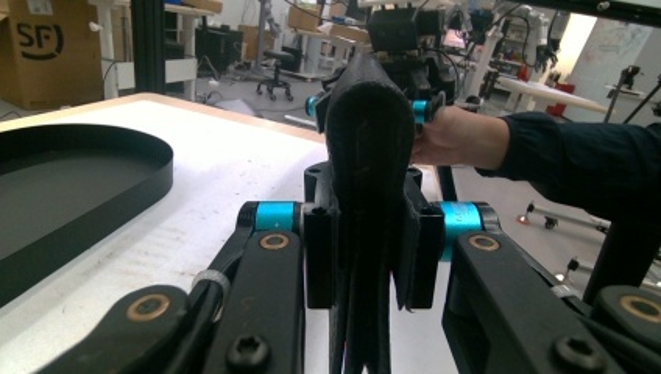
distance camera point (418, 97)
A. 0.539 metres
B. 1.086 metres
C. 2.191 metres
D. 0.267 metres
D

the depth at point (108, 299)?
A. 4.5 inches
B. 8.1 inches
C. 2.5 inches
B

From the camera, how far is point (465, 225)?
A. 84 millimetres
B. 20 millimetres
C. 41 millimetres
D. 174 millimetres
A

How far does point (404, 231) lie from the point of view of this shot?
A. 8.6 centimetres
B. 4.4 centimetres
A

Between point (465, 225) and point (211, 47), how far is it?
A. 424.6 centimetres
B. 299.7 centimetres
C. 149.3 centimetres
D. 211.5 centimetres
A

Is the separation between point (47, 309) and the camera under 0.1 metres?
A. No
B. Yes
A

